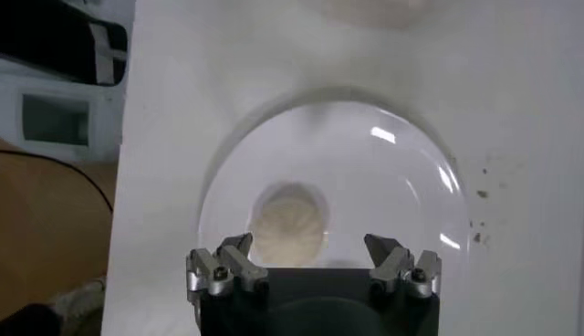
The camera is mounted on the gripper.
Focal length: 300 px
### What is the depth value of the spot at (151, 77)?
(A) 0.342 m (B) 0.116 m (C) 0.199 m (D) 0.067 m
(A)

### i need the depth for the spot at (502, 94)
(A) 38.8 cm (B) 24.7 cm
(A)

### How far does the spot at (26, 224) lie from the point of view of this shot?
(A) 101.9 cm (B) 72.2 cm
(A)

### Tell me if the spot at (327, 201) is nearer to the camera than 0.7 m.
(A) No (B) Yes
(B)

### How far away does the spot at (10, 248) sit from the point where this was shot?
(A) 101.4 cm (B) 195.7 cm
(A)

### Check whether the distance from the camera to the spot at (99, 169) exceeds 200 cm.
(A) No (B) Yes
(A)

